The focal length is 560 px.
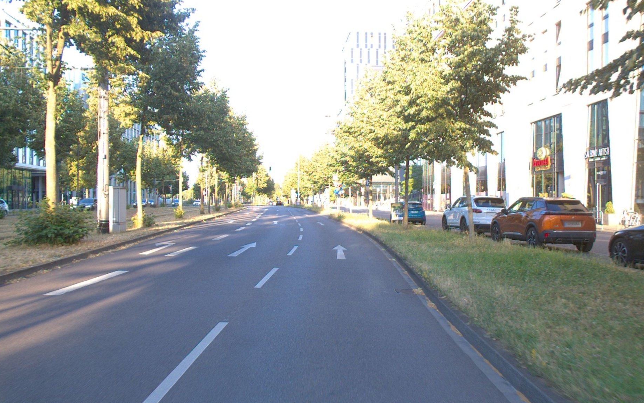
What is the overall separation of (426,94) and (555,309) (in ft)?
27.3

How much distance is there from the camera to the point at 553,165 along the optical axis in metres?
39.0

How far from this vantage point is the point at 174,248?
675 inches

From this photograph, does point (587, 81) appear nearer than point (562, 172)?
Yes

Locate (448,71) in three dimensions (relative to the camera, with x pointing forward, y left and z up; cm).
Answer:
(1642, -368, 360)

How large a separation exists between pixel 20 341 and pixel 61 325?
2.66 ft

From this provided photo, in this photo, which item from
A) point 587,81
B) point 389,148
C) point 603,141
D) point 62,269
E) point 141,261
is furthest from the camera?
point 603,141

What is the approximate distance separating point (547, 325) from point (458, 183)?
54.5 meters

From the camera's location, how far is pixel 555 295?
8360mm

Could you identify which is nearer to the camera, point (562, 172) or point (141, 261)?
point (141, 261)

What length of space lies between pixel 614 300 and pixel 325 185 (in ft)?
220

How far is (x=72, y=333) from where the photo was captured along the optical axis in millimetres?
6472

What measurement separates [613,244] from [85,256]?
1240 centimetres

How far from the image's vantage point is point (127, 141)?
211ft

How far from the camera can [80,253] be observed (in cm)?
1370

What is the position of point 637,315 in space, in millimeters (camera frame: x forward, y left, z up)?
(6905, -3881, -1335)

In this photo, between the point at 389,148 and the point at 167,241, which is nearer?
the point at 167,241

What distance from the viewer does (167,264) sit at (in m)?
13.0

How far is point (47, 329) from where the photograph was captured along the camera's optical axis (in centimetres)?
663

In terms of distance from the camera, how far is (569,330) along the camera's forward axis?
20.2 ft

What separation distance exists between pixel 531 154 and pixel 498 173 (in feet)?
21.2

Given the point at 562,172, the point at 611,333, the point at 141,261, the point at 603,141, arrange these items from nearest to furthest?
1. the point at 611,333
2. the point at 141,261
3. the point at 603,141
4. the point at 562,172

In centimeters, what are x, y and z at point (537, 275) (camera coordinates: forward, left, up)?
(1047, -400, -131)
